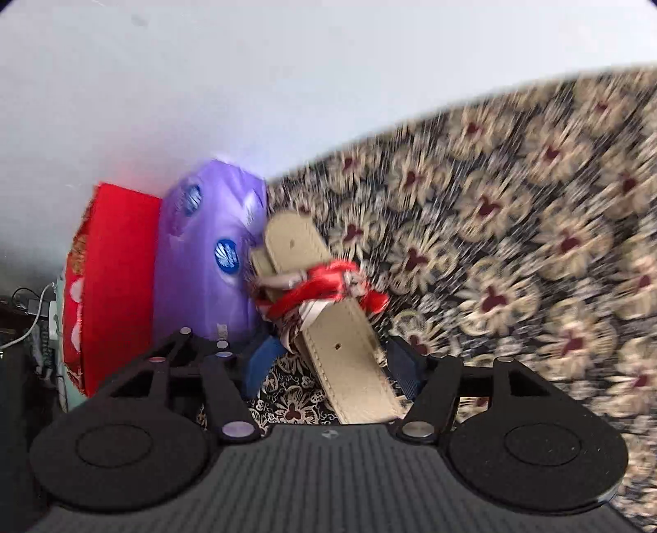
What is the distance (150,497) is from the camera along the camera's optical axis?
0.108 ft

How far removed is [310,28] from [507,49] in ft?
0.335

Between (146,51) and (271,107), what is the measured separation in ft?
0.286

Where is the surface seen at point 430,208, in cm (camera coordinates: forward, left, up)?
(15.1, -5.3, 3.1)

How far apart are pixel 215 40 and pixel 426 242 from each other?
15.1 cm

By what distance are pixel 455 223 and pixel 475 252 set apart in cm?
1.8

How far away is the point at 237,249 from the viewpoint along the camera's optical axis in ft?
0.674

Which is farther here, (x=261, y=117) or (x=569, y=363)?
(x=261, y=117)

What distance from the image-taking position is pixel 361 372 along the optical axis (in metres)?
0.125

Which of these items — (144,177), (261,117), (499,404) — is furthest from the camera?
(144,177)

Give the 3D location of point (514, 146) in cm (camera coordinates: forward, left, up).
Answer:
(12.5, -9.5, 6.2)

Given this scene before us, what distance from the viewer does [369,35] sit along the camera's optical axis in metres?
0.115

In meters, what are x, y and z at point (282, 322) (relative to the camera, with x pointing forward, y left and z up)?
(0.129, 0.020, -0.023)

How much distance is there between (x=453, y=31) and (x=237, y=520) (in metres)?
0.185

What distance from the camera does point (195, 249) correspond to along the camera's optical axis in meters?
0.198

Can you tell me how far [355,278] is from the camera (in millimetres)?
128

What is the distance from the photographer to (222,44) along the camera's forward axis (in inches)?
4.59

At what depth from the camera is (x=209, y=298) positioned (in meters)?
0.186

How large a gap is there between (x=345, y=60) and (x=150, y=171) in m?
0.197

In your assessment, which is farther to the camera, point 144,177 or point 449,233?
point 144,177

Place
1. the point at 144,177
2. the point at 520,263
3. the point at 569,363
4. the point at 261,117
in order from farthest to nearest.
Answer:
the point at 144,177
the point at 261,117
the point at 520,263
the point at 569,363

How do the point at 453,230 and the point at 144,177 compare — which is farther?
the point at 144,177

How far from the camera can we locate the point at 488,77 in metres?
0.130
